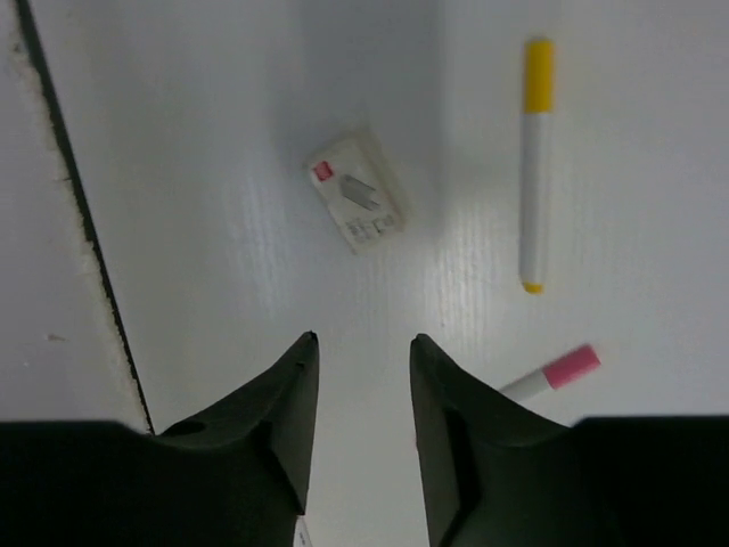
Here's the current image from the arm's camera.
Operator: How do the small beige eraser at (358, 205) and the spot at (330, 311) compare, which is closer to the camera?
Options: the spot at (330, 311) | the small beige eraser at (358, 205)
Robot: the small beige eraser at (358, 205)
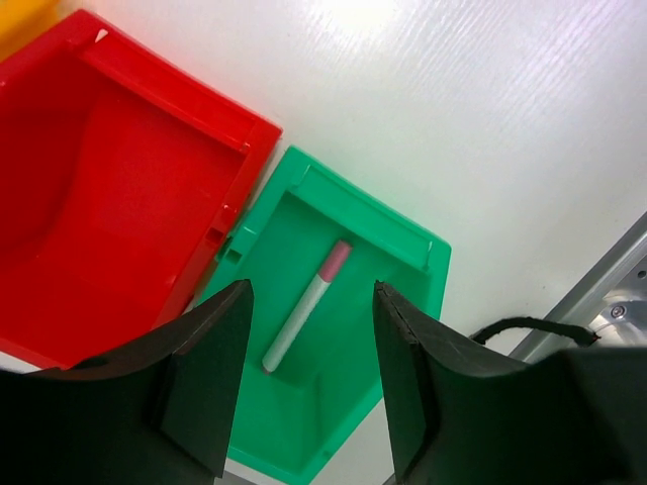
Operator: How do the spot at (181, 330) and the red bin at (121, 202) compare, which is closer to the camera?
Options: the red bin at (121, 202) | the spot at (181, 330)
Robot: the spot at (181, 330)
